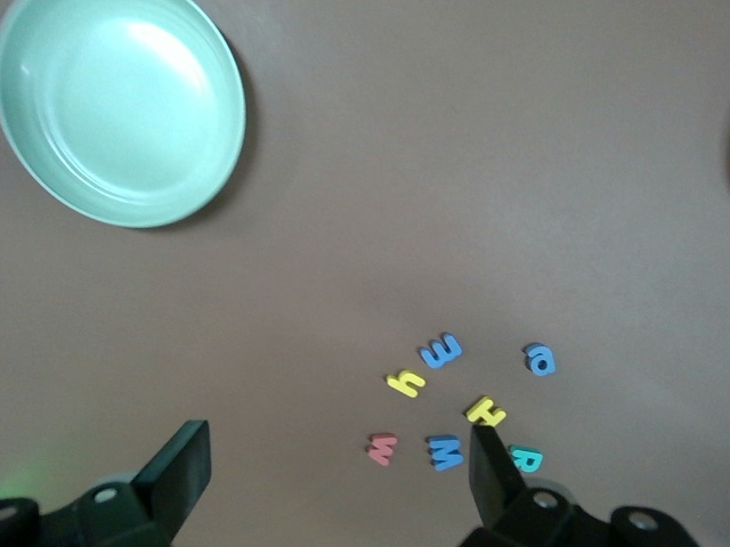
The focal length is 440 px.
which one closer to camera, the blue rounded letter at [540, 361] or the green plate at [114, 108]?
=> the green plate
